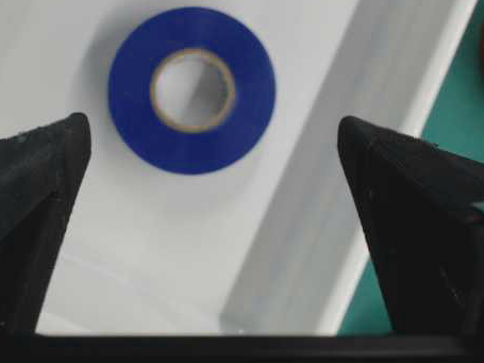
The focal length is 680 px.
Question: Tell me the width of the blue tape in the real world. Report lengths in m. Roughly is fine. Answer in JSON.
Answer: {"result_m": 0.07}

Question: What's the depth of the blue tape in this frame (m)? Roughly is fine. Answer in JSON.
Answer: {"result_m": 0.30}

